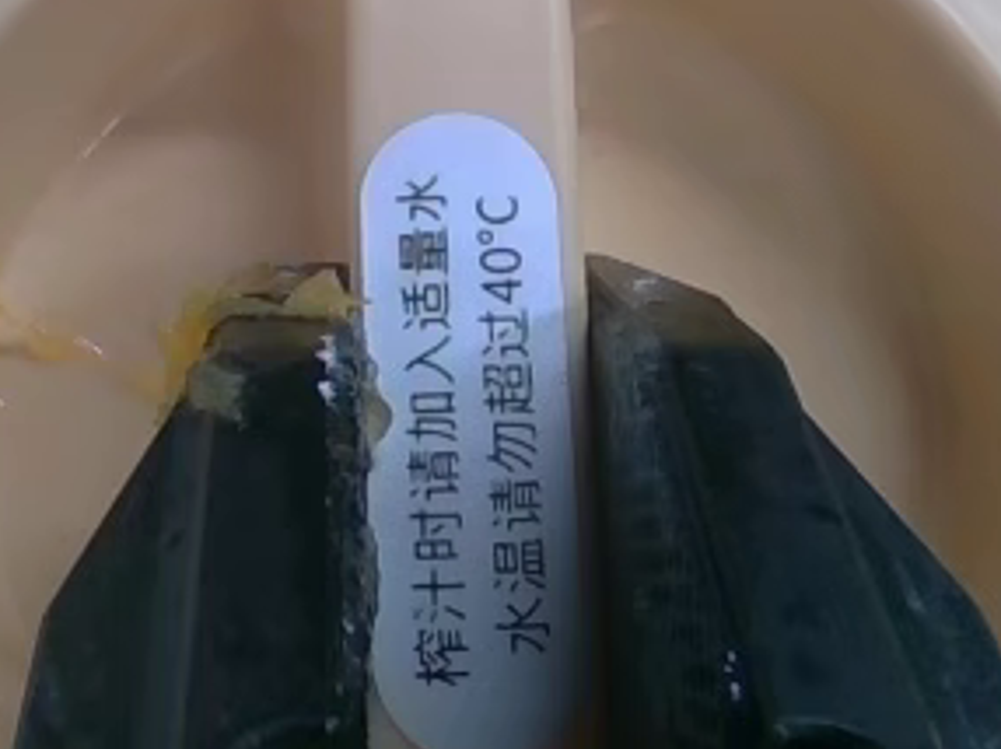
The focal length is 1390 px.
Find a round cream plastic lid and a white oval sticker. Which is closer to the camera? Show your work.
Round cream plastic lid: pixel (859, 54), depth ≈ 11.2 cm
White oval sticker: pixel (477, 638), depth ≈ 8.2 cm
Comparison: 8.2 < 11.2
Closer to the camera: white oval sticker
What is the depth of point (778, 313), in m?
0.115
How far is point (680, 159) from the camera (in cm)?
11.9
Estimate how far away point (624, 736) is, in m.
0.076
